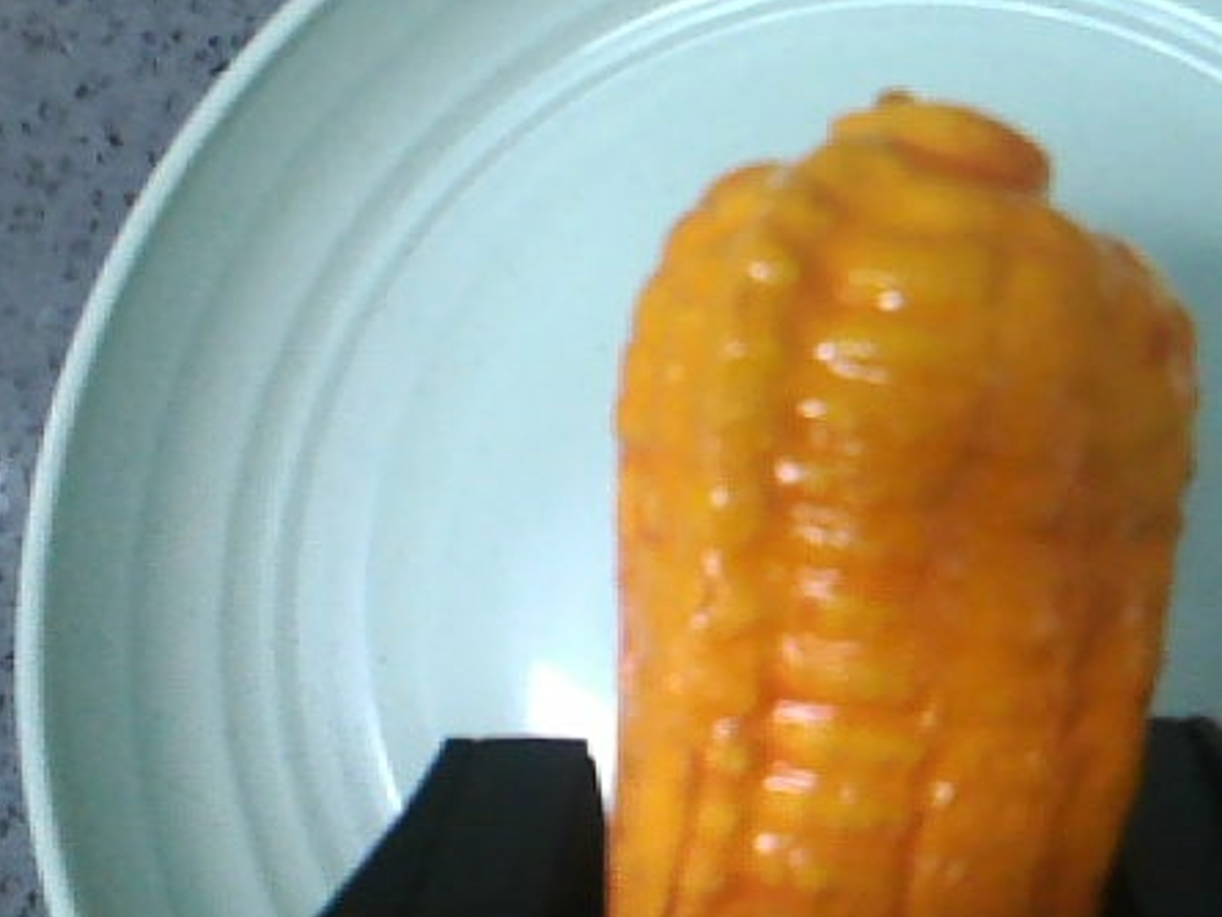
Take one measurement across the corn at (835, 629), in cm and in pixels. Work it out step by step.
Real size ~ 3.6 cm
Endpoints: (620, 618), (1163, 647)
Size in pixels = sqrt((1163 - 620)**2 + (647 - 618)**2) = 544 px
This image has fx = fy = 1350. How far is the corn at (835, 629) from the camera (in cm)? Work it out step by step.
Distance = focal length * real size / size in pixels = 1350 * 3.6 / 544 = 8.9 cm
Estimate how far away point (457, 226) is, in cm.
18.3
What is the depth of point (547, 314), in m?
0.179
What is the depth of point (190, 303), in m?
0.182
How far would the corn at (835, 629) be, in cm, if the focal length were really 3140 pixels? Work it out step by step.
Distance = focal length * real size / size in pixels = 3140 * 3.6 / 544 = 20.8 cm
